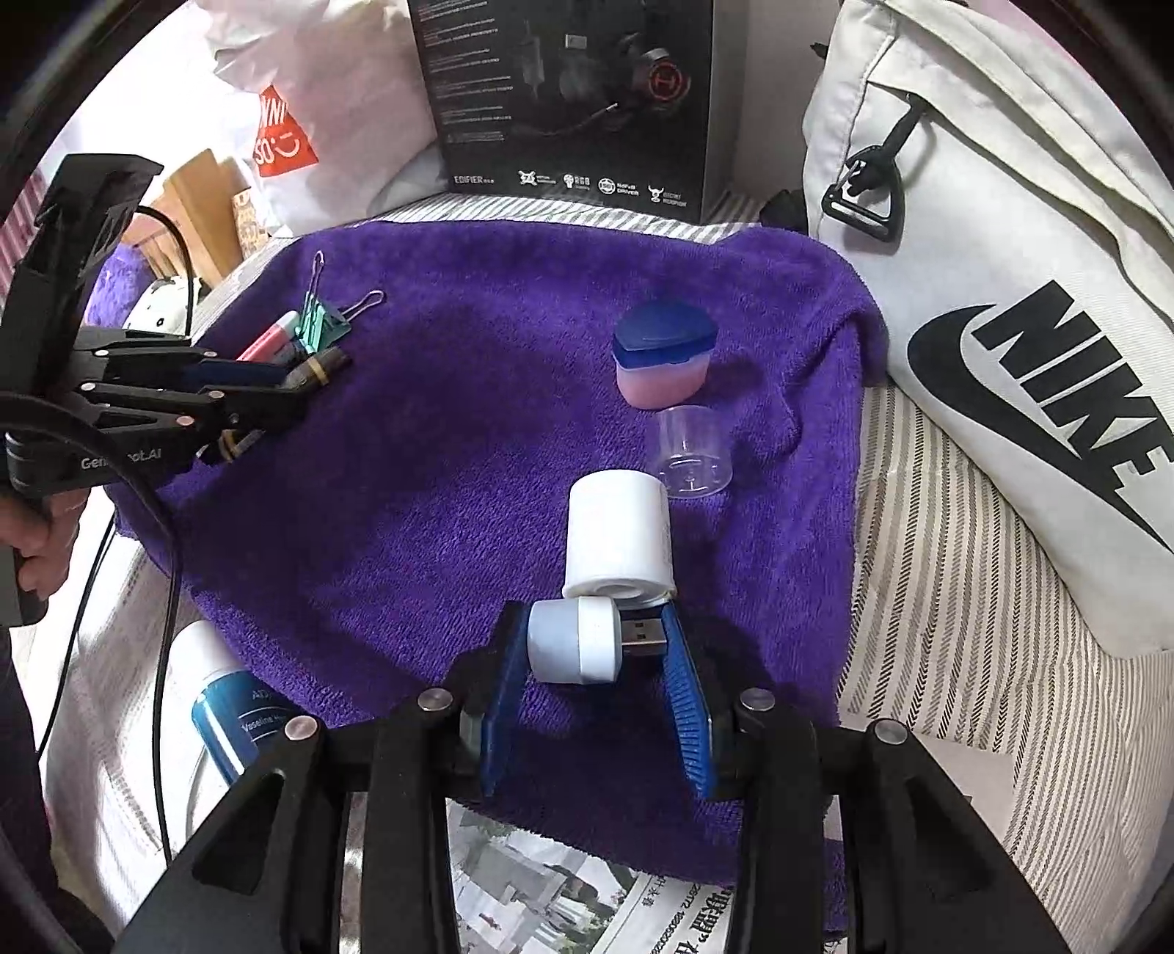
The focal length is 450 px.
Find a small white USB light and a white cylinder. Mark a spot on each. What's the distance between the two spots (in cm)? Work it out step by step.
Small white USB light: at (577, 639), depth ≈ 10.4 cm
White cylinder: at (619, 531), depth ≈ 11.2 cm
Difference in the image plane ≈ 2.7 cm
Depth difference = 11.2 − 10.4 = 0.8 cm
Distance = √(difference in the image plane² + depth difference²) = √(2.7² + 0.8²) = 2.8 cm
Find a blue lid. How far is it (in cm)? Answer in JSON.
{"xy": [660, 359], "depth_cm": 14.0}
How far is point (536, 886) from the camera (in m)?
0.09
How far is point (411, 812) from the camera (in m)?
0.05
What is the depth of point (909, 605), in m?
0.13
